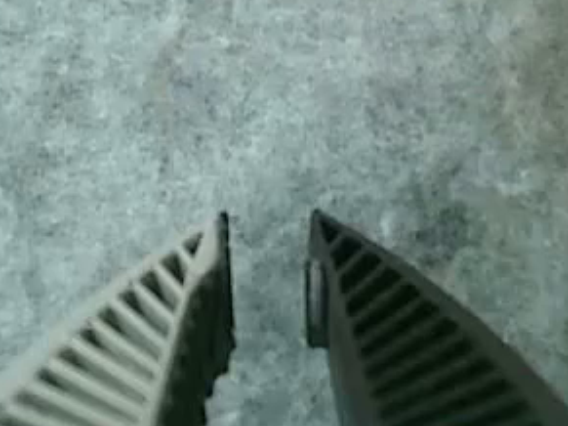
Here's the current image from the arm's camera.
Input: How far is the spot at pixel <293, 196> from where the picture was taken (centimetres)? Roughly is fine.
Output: 17 centimetres
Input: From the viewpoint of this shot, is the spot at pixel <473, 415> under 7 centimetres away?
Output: no
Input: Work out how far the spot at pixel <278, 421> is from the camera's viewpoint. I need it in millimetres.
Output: 169 millimetres
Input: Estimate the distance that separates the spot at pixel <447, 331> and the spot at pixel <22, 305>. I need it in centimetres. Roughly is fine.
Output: 9 centimetres
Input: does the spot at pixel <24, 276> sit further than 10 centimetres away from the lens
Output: yes
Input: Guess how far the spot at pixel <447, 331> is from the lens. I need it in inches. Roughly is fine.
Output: 4 inches
